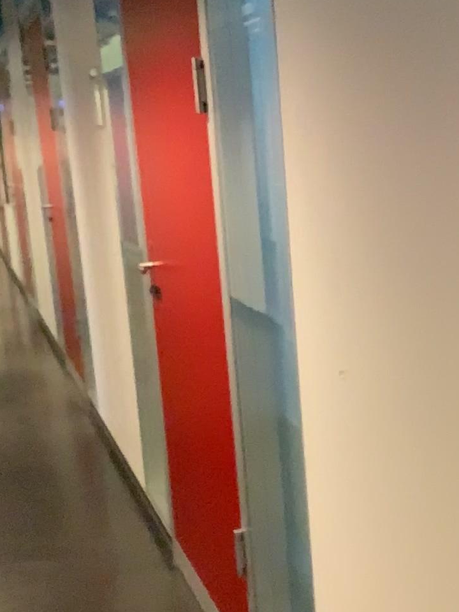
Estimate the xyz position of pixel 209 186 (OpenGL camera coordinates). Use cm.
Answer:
(-5, 30, -257)

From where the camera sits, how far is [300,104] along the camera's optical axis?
175 cm

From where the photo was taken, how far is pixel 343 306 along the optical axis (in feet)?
5.51

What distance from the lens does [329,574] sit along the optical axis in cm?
193

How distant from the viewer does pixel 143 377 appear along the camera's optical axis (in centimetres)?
396

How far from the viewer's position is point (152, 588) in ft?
10.9

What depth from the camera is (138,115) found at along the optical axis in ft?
10.9

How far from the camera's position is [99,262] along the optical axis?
4258mm

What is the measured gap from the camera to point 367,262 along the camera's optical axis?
1.55m

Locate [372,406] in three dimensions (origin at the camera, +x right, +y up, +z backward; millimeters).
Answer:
(225, -158, -1603)

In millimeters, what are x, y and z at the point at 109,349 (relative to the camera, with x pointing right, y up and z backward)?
(-513, -184, -4380)

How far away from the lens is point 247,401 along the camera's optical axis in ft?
8.09
